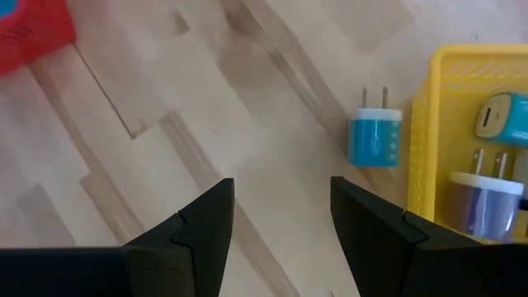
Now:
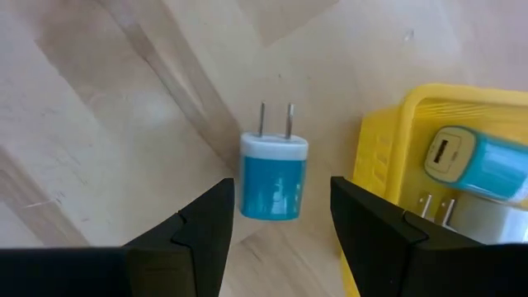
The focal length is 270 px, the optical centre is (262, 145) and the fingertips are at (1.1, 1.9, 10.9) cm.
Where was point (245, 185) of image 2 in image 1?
[355, 140]
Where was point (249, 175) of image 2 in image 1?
[358, 133]
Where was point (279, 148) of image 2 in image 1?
[380, 112]
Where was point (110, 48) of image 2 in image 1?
[259, 64]
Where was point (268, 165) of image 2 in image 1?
[372, 124]
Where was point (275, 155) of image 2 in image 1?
[378, 116]
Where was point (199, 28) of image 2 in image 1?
[315, 47]
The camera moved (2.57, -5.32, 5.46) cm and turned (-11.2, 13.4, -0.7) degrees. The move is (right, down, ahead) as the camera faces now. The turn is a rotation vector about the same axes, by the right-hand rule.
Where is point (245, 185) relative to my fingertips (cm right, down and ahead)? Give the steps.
Same point in image 1: (355, 140)
Lens distortion: small
Corrected for the turn = (355, 140) rotated by (11.2, -13.4, 0.7) degrees = (290, 88)
Parallax in y = 88 - 185 = -97 px
Pixels from centre = 88 - 145 = -57 px
Depth = (focal length * move down - pixels from centre * move ahead) / parallax = (270 * (-5.32) - (-57) * 5.46) / (-97) = (-1436.4 - (-311.22)) / (-97) = -1125.18 / (-97) = 11.6 cm
Right of the camera = (x - centre x) * depth / focal length = (245 - 262) * 11.6 / 270 = -0.7 cm
Down from the camera = (y - centre y) * depth / focal length = (185 - 145) * 11.6 / 270 = 1.7 cm
From the fingertips = (right, down, depth) - fingertips = (-0.7, 1.7, 11.6) - (1.1, 1.9, 10.9) = (-1.8, -0.2, 0.7) cm
If I closed now, would that point be between the fingertips? maybe
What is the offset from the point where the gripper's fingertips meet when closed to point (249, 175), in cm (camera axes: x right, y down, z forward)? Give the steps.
Same point in image 1: (358, 133)
Lens distortion: small
Corrected for the turn = (358, 133) rotated by (11.2, -13.4, 0.7) degrees = (293, 82)
Parallax in y = 82 - 175 = -93 px
Pixels from centre = 82 - 145 = -63 px
Depth = (focal length * move down - pixels from centre * move ahead) / parallax = (270 * (-5.32) - (-63) * 5.46) / (-93) = (-1436.4 - (-343.98)) / (-93) = -1092.42 / (-93) = 11.7 cm
Right of the camera = (x - centre x) * depth / focal length = (249 - 262) * 11.7 / 270 = -0.6 cm
Down from the camera = (y - centre y) * depth / focal length = (175 - 145) * 11.7 / 270 = 1.3 cm
From the fingertips = (right, down, depth) - fingertips = (-0.6, 1.3, 11.7) - (1.1, 1.9, 10.9) = (-1.7, -0.6, 0.8) cm
If I closed now, would that point be between the fingertips? maybe
